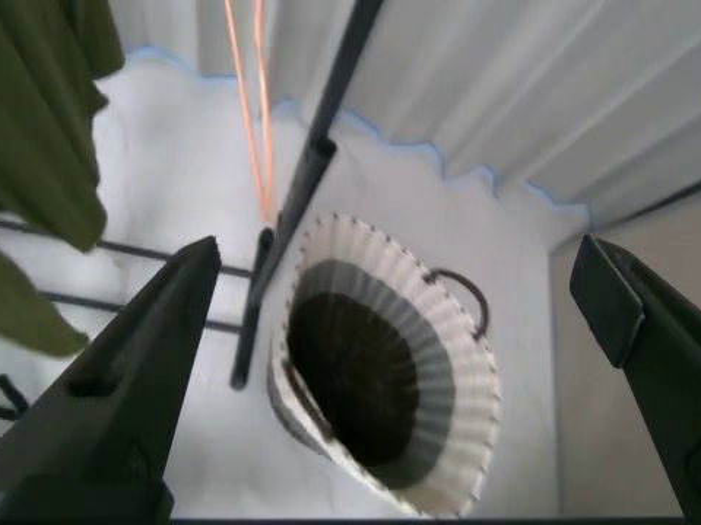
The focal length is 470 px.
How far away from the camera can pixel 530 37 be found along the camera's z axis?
3.326 ft

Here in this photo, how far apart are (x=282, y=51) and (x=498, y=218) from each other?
81.1 cm

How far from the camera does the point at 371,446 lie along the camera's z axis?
1069 millimetres

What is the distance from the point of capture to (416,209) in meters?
1.41

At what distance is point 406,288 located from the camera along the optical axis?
0.91 m

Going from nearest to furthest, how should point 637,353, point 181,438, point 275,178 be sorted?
point 637,353
point 181,438
point 275,178

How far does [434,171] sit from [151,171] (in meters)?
0.81

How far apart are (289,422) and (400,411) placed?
253 millimetres

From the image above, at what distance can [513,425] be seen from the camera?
128.6 centimetres

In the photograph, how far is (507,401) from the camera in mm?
1305

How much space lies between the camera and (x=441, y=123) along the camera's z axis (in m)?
1.37

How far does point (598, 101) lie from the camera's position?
43.33 inches

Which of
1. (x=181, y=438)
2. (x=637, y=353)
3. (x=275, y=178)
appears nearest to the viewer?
(x=637, y=353)

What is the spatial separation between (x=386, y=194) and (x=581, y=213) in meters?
0.72

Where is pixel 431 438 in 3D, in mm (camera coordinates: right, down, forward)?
(161, 349, 939)

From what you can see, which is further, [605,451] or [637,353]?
[605,451]

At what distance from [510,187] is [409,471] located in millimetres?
915

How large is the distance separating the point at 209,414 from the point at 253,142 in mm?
707

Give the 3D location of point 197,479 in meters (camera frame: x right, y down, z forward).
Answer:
(-0.329, 0.467, 1.026)

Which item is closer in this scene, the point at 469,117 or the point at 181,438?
the point at 181,438

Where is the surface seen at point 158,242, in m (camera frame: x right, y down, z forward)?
(-0.460, -0.048, 1.147)

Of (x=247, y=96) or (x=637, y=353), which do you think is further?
(x=247, y=96)

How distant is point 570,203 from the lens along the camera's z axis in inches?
62.63
